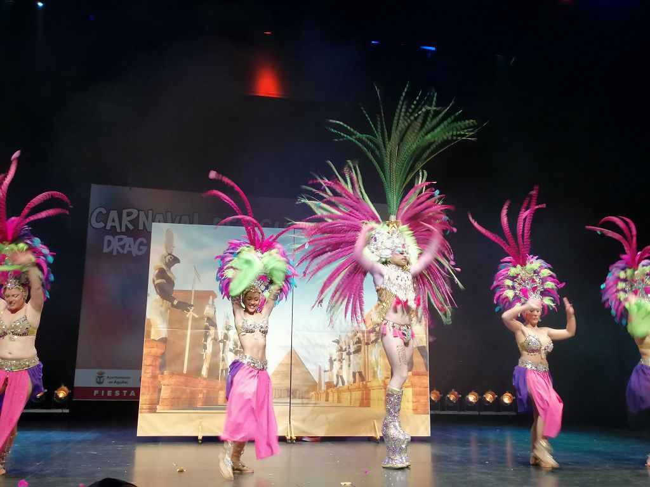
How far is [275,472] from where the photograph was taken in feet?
12.2

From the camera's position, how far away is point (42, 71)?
5.94 metres

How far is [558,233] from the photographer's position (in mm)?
7758

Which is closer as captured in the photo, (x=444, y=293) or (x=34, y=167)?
(x=444, y=293)

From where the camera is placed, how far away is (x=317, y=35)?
6.11 m

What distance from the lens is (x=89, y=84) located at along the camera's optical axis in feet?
20.9

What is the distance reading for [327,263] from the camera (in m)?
4.16

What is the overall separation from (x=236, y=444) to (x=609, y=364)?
20.4 feet

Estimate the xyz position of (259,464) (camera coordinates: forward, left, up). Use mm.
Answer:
(4074, 488, -1661)

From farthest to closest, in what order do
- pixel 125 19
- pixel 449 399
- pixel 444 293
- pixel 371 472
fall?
pixel 449 399, pixel 125 19, pixel 444 293, pixel 371 472

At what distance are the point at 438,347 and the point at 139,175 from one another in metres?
4.72

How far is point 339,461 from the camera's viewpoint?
420 cm

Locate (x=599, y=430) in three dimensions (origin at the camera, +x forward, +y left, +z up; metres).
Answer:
(6.96, -3.52, -2.41)

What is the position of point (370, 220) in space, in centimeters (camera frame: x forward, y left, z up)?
(421, -35, 17)

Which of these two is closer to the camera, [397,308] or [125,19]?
[397,308]

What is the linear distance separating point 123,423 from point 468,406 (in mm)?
4754

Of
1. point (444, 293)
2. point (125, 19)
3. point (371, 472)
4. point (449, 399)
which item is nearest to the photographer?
point (371, 472)

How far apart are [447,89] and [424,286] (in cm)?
310

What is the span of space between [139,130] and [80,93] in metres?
0.78

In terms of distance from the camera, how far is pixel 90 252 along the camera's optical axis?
22.0 feet

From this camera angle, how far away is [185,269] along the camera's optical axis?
18.2 ft

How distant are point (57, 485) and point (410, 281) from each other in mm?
2654

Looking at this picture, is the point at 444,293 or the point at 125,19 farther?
the point at 125,19
